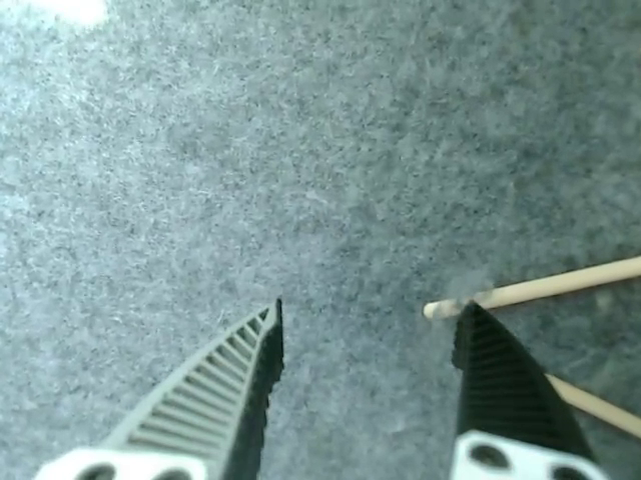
Input: What's the depth to pixel (73, 93) in millimeters? Roughly is fine.
Output: 158mm
Input: What's the 3D distance pixel (135, 112) to pixel (390, 360) in millimeters? Roughly is fine.
Output: 122mm
Input: Pixel (390, 360) or pixel (258, 378), farther from camera?
Output: pixel (390, 360)
Input: How far away from the viewer does pixel (135, 112) sit in millimeters? Roughly is fine.
Output: 157mm
Input: Based on this photo, what's the distance between pixel (258, 378) and pixel (428, 133) in millimeters? Roughly is fine.
Output: 95mm
Input: Estimate how far from the lens pixel (282, 146) is. Report lengths in millimeters. Roughly is fine.
Output: 153mm
Input: How far off is pixel (313, 128) from whoever took this picture in millimeters? Roughly is fine.
Output: 151mm
